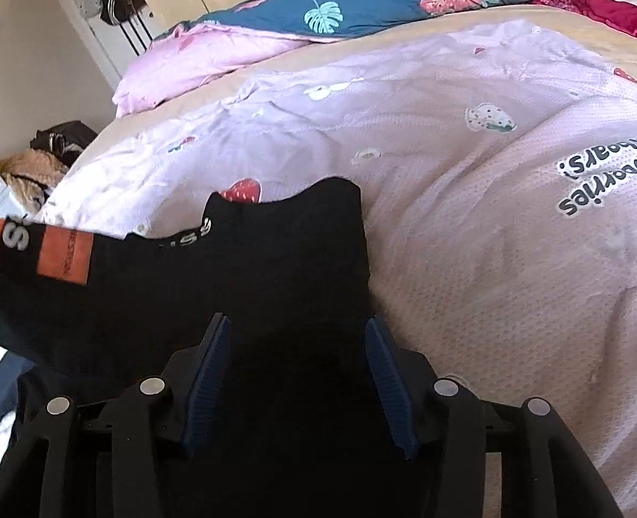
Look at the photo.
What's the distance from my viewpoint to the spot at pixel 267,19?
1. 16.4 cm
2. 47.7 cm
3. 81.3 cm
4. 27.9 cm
3

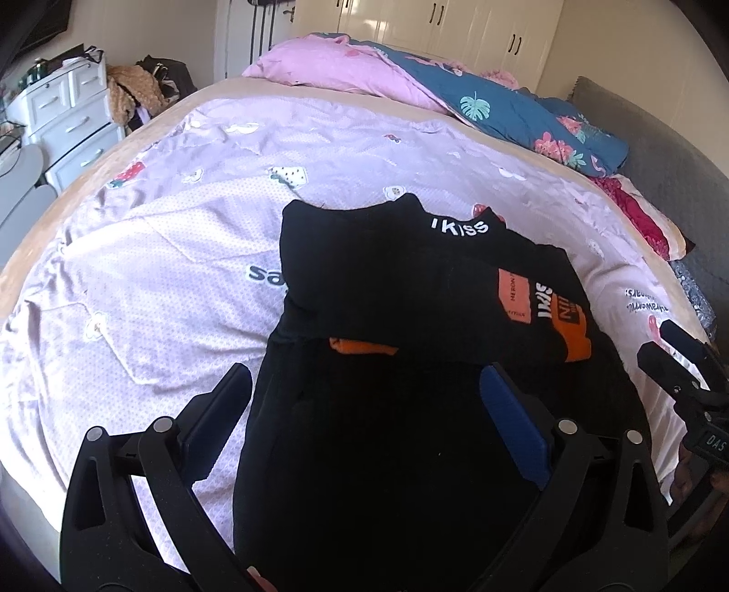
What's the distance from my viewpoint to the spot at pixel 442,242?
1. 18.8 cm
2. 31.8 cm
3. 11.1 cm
2

